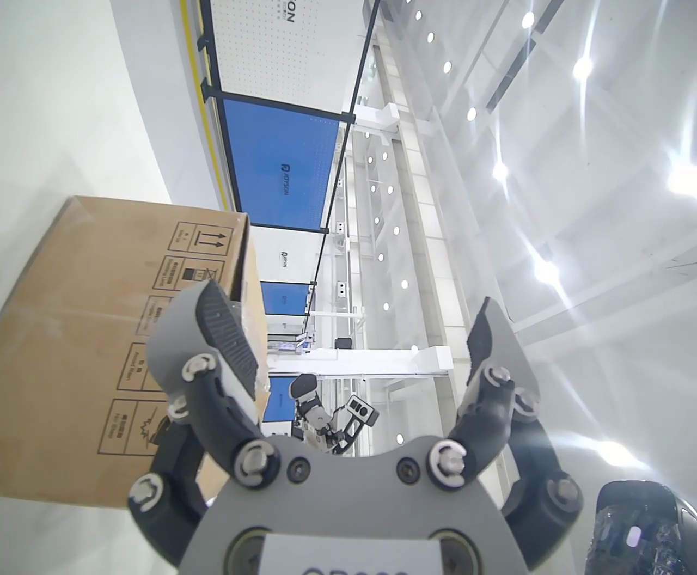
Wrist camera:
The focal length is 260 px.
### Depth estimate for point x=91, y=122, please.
roughly 237 mm

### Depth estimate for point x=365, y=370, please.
roughly 5277 mm

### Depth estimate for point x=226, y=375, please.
roughly 77 mm

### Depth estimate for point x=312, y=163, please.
roughly 2465 mm

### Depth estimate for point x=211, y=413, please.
roughly 68 mm

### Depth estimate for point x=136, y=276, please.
roughly 188 mm

